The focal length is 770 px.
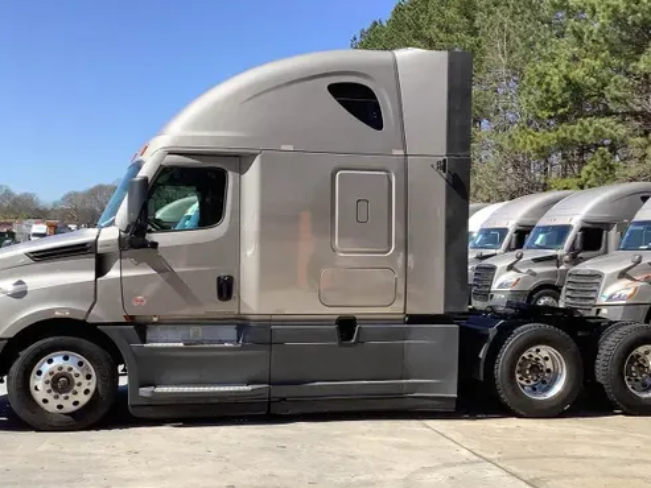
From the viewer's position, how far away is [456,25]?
109 ft

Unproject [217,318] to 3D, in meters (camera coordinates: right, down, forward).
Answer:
(-1.02, 0.70, 7.22)

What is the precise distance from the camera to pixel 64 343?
6914 mm

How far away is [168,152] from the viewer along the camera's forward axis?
7120 mm

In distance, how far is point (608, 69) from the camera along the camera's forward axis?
20.7 metres

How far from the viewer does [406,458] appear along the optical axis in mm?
6210

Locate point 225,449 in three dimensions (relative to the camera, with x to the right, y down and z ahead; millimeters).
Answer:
(-847, 1733, 6402)

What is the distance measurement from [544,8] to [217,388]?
23991 mm

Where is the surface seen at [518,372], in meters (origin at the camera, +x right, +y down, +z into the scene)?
(1.97, 1.32, 7.84)

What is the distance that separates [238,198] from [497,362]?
3077mm

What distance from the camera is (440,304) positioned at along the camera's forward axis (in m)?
7.54

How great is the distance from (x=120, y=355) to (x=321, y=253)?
6.99ft

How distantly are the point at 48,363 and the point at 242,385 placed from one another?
1774 mm

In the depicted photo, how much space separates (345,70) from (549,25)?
75.4 feet

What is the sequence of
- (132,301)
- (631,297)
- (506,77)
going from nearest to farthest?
(132,301) < (631,297) < (506,77)

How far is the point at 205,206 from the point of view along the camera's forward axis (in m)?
7.20

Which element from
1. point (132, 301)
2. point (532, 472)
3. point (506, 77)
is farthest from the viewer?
point (506, 77)

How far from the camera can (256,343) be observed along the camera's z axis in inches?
283

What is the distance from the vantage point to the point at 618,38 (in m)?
20.0

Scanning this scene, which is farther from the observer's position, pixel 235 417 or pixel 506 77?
pixel 506 77

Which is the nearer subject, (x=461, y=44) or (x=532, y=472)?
(x=532, y=472)

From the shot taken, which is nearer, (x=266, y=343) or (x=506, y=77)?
(x=266, y=343)

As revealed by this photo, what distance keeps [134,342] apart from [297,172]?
7.18 ft
